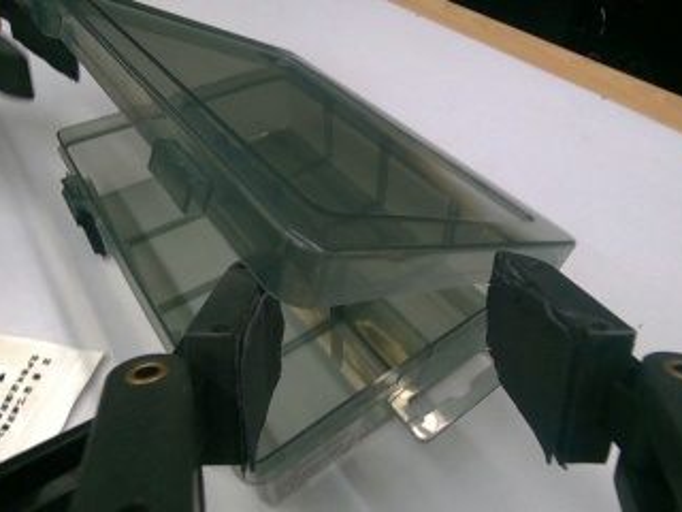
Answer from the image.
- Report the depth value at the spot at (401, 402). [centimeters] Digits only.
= 14.2
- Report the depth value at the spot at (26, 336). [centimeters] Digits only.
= 19.2
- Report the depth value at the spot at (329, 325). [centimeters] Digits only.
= 19.6
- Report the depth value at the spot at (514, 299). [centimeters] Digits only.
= 8.5
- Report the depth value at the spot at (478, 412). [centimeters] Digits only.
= 17.2
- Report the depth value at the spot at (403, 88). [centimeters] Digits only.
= 34.6
